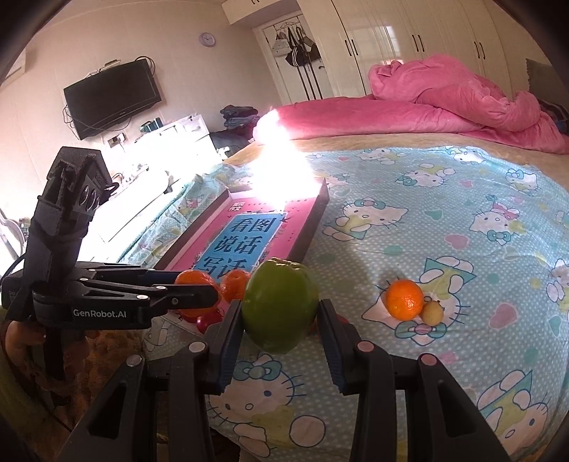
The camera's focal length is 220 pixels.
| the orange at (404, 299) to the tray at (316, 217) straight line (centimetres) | 17.9 |
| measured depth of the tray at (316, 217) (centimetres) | 30.8 |
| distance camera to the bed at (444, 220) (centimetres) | 23.7 |
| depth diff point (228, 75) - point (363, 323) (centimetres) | 174.0 |
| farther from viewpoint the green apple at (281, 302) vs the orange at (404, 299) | orange |
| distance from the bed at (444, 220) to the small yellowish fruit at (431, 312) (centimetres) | 15.6 |
